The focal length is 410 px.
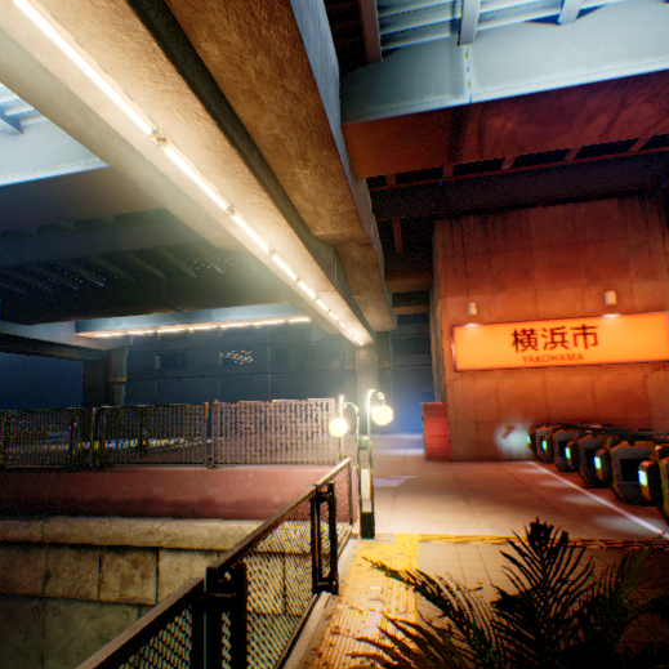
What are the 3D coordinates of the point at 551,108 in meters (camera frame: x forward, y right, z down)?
(8.31, 4.23, -4.39)

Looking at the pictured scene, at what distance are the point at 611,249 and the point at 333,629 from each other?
1531 centimetres

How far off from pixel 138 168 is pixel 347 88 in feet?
14.8

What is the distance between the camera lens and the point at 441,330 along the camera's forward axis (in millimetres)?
15060

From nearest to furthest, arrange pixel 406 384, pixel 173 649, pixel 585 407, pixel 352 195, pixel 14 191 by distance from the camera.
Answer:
pixel 173 649 < pixel 352 195 < pixel 14 191 < pixel 585 407 < pixel 406 384

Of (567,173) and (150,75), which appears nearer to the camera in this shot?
(150,75)

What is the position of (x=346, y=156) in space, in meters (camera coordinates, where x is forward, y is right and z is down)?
(9.03, 0.24, -3.80)

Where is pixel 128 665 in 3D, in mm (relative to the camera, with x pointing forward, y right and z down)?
(7145, -3724, 5988)

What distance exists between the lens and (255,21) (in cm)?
528

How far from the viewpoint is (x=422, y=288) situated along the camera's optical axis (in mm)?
20583

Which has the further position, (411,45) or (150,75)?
(411,45)

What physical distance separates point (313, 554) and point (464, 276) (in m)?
12.6

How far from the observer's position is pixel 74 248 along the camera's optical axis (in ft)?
62.2

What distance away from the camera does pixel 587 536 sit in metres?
6.05

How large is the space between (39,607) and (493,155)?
13418 mm

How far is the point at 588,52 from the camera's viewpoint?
779 cm

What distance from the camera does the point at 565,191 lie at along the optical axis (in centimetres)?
1504

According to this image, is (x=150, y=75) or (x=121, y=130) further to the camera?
(x=121, y=130)

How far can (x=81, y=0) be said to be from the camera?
4273mm

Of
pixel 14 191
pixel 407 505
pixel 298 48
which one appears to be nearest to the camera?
pixel 298 48

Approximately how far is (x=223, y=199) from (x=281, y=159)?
4.51 feet

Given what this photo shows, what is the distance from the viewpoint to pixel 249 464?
24.6ft

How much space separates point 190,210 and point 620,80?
357 inches
